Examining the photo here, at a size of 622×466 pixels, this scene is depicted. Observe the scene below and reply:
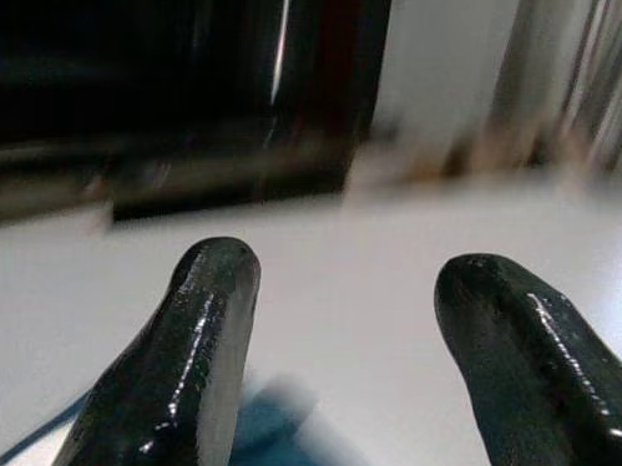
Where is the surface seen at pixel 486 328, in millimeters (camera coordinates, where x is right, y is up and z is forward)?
(29, -16, 83)

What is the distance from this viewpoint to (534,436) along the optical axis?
0.066 metres

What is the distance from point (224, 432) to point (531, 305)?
49 millimetres

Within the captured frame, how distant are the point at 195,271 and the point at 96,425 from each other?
0.030 metres

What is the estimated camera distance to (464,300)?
3.62 inches

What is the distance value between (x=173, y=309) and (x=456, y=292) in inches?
2.08

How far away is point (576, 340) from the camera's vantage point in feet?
0.227

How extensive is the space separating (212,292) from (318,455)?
28.8 centimetres

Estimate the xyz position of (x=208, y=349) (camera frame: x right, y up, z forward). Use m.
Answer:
(-0.013, -0.015, 0.066)

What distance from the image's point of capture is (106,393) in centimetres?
6.0

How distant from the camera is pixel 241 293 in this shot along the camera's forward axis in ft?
0.280

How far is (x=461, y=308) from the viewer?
0.306ft

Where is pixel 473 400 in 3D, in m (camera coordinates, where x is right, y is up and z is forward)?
(0.029, -0.030, 0.089)

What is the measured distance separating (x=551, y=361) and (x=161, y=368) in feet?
0.165

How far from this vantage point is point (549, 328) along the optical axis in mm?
71

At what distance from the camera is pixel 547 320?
0.072 m

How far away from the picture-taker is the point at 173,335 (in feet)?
0.218

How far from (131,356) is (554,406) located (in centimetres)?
5.4
